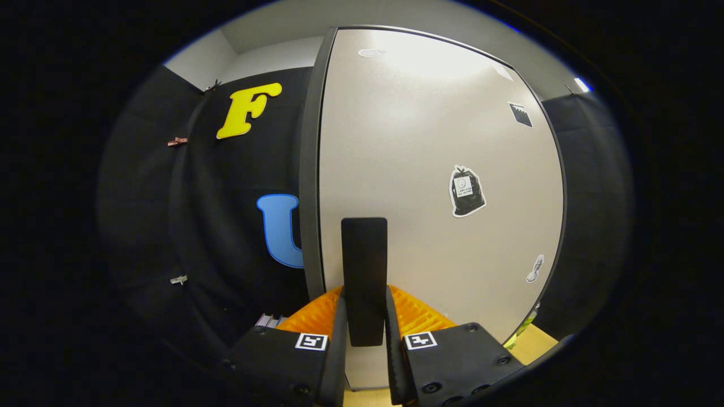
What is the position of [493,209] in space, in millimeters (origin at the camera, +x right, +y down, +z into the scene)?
(125, -2, 153)

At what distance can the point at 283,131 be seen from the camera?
1.904 ft

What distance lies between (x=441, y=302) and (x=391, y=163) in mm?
164

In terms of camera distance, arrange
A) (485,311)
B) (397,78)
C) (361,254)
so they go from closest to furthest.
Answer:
1. (361,254)
2. (397,78)
3. (485,311)

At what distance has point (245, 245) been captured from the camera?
22.76 inches

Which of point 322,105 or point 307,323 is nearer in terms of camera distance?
point 307,323

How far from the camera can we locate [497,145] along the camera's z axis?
0.490ft

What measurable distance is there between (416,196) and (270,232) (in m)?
0.596

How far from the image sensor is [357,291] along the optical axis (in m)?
0.114

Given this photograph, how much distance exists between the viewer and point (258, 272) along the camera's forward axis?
58.5cm

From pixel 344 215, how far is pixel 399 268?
0.234 ft

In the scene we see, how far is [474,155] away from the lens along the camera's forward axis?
0.485 feet

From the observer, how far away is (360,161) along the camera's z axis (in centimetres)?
14.4

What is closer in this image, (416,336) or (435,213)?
(416,336)

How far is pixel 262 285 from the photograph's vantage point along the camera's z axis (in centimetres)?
58.8

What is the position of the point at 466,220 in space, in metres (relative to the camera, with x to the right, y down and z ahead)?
(0.091, 0.010, 0.152)

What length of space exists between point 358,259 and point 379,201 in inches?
2.25

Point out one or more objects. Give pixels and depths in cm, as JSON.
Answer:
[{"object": "flat black rectangular handle", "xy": [364, 265], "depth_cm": 11.4}, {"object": "pale grey cabinet door", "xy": [440, 169], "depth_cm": 14.7}]
